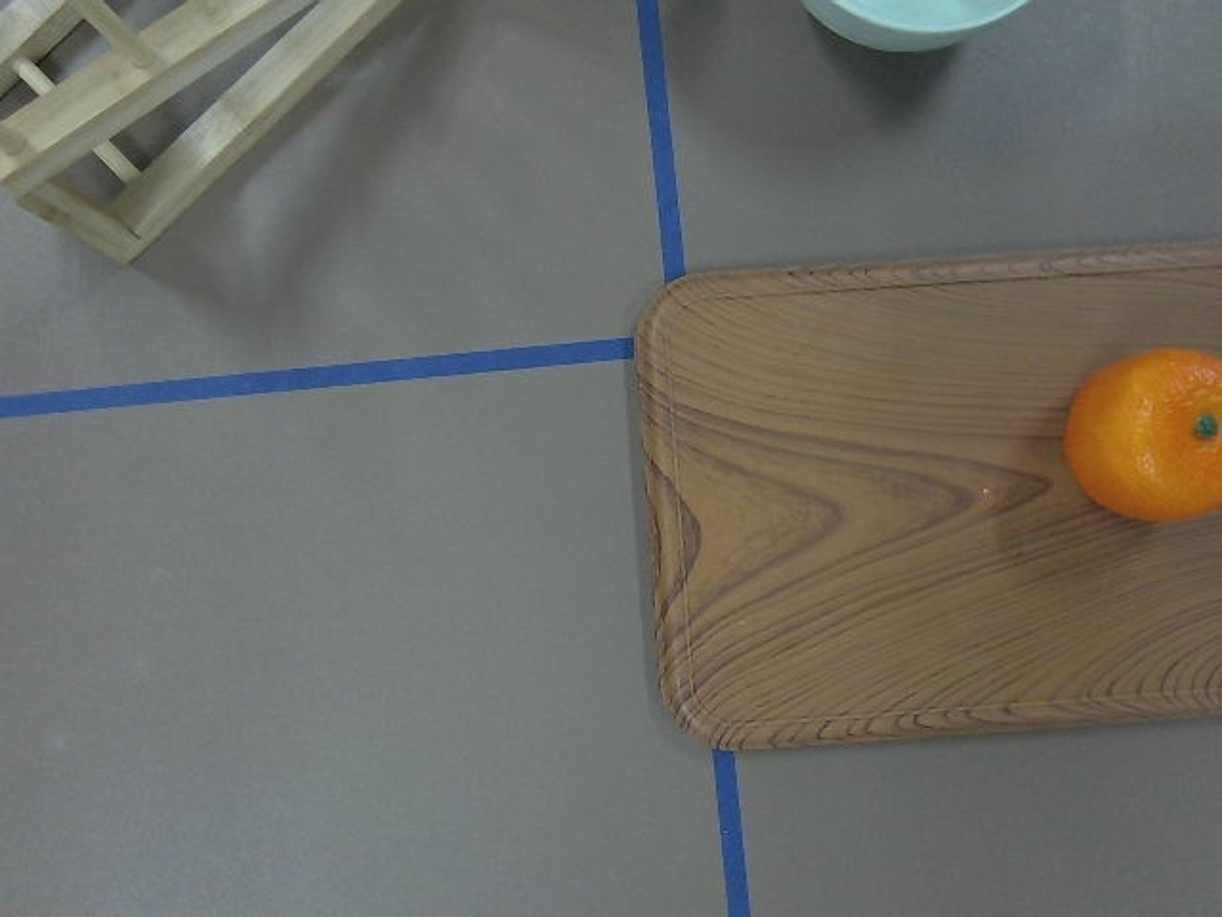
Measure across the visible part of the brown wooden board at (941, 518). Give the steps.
Physical size ≈ 21.3 cm
Endpoints: (927, 265), (954, 732)
Apparent size = √((954 − 927)² + (732 − 265)²) = 468 px
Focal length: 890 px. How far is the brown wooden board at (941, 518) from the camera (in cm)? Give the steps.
Depth = focal length × physical size ÷ apparent size = 890 × 21.3 ÷ 468 = 40.5 cm
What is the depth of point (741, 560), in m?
0.403
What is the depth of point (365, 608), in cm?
41.2
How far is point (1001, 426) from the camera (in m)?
0.406
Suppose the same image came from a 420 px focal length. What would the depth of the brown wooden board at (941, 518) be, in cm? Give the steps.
Depth = focal length × physical size ÷ apparent size = 420 × 21.3 ÷ 468 = 19.1 cm
